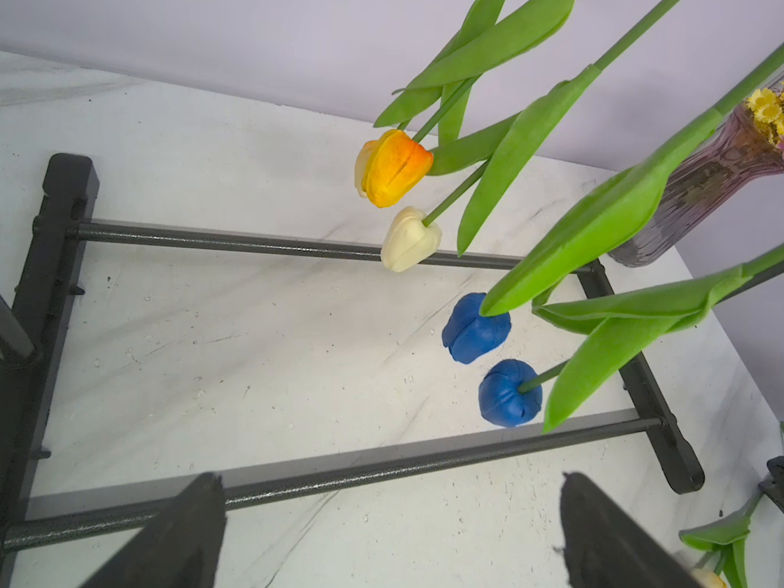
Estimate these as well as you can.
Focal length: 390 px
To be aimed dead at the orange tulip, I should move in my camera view up.
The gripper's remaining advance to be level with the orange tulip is six inches.
